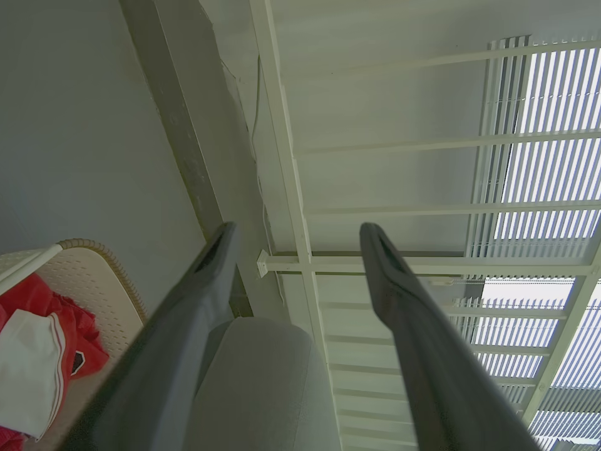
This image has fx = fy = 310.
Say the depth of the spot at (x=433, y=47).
31 inches.
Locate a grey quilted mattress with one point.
I can't see the grey quilted mattress here.
